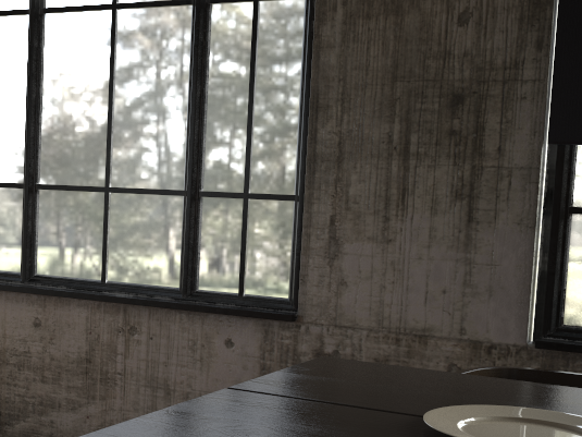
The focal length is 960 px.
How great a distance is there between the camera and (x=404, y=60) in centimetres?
476

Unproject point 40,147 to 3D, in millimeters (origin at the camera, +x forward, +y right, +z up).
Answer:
(5713, -1498, 426)

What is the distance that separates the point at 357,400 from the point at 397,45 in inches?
95.1

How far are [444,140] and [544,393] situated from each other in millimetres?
1831

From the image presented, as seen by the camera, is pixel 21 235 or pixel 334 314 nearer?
pixel 334 314

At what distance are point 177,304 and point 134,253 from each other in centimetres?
48

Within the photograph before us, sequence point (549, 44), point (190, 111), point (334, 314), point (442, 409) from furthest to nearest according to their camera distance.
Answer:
point (190, 111), point (334, 314), point (549, 44), point (442, 409)

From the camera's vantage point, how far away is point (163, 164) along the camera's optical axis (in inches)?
212

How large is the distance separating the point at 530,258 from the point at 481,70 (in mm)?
900

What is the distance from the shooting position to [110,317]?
212 inches

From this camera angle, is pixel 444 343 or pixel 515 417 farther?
pixel 444 343

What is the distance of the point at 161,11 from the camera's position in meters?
5.40

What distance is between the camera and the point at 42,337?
558 cm

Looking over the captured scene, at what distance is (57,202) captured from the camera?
223 inches

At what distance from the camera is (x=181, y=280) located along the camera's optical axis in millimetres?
5321

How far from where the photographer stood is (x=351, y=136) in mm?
4857

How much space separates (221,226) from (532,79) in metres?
1.76

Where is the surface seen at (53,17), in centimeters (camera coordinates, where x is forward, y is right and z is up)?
(568, -140, 118)

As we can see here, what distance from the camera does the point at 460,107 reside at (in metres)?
4.65

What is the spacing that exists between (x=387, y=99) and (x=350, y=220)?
24.1 inches

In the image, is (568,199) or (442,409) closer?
(442,409)

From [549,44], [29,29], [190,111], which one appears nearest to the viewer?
[549,44]

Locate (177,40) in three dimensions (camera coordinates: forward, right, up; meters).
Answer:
(5.36, -0.63, 0.98)
